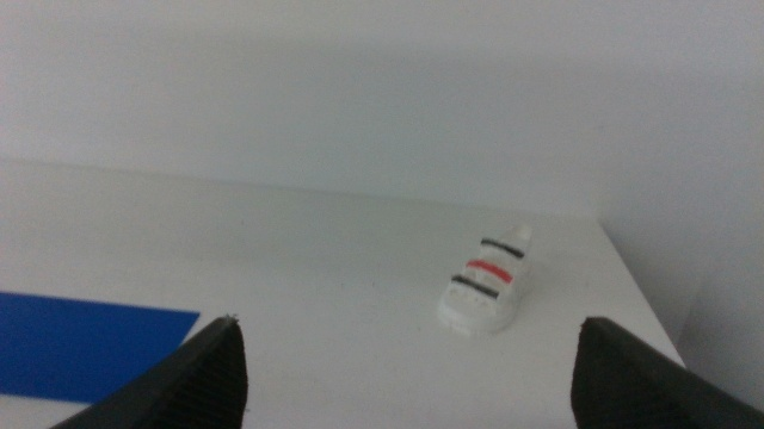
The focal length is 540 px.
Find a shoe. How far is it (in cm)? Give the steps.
Location: (485, 284)
Endpoints: (466, 264), (521, 294)
Apparent size = sqrt((521 - 466)^2 + (294 - 264)^2) = 63 px
Actual size ≈ 5.3 cm
Distance = focal length * actual size / apparent size = 540 * 5.3 / 63 = 45.4 cm
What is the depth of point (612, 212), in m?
0.643
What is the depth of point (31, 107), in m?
0.634
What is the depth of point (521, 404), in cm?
35.5
